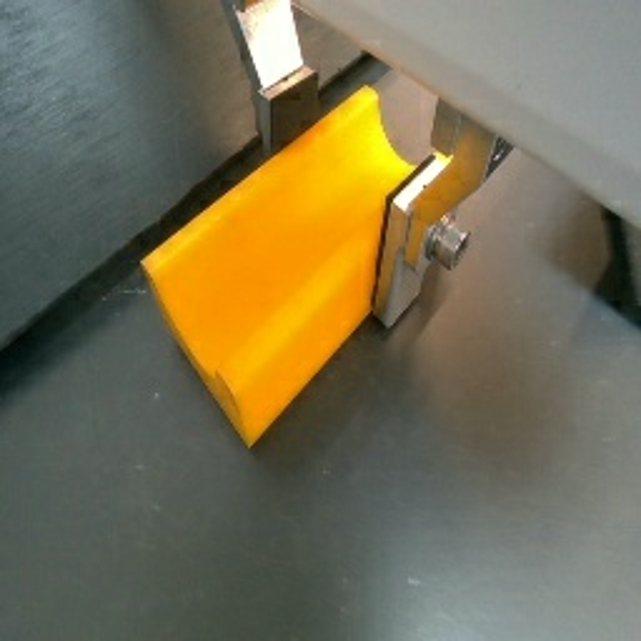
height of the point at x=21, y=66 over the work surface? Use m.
Roughly 0.049 m
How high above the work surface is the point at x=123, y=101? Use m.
Roughly 0.034 m
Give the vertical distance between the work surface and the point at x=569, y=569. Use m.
Roughly 0.000 m
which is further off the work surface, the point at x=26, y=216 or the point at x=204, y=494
The point at x=26, y=216
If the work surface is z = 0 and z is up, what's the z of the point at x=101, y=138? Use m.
Roughly 0.030 m
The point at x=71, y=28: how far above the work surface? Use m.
Roughly 0.051 m
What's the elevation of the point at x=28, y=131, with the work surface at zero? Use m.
Roughly 0.038 m
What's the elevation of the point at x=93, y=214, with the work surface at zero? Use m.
Roughly 0.019 m
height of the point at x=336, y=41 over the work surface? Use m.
Roughly 0.018 m
